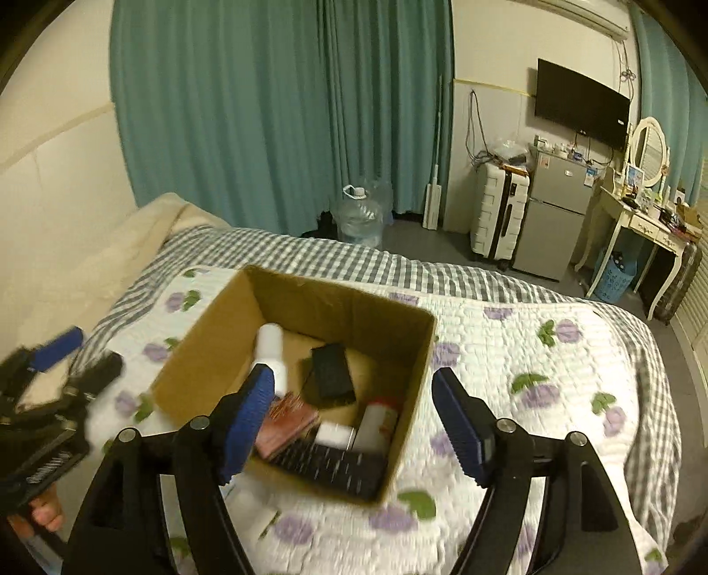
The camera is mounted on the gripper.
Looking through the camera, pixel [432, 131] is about 1641 millimeters away.
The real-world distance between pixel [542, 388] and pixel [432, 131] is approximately 1931 millimeters.
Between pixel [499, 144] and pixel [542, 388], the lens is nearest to pixel [542, 388].
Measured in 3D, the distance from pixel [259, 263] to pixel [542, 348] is 471 millimeters.
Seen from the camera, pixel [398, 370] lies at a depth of 319 millimeters.
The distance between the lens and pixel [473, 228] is 1637 millimeters.
